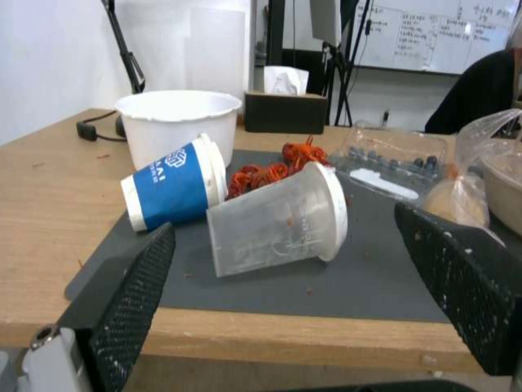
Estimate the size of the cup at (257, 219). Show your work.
Physical size ≈ 14.6 cm
Edges: (209, 227), (345, 207)
Size in pixels = √((345 − 209)² + (227 − 207)²) = 137 px
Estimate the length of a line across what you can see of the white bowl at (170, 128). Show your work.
Physical size ≈ 18.6 cm
Edges: (125, 131), (235, 126)
Size in pixels = √((235 − 125)² + (131 − 126)²) = 110 px
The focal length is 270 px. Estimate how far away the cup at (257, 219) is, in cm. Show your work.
Depth = focal length × physical size / size in pixels = 270 × 14.6 / 137 = 28.8 cm
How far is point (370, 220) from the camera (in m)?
0.406
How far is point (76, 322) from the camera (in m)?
0.069
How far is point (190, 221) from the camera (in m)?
0.377
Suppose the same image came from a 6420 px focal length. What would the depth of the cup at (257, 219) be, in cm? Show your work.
Depth = focal length × physical size / size in pixels = 6420 × 14.6 / 137 = 684.2 cm
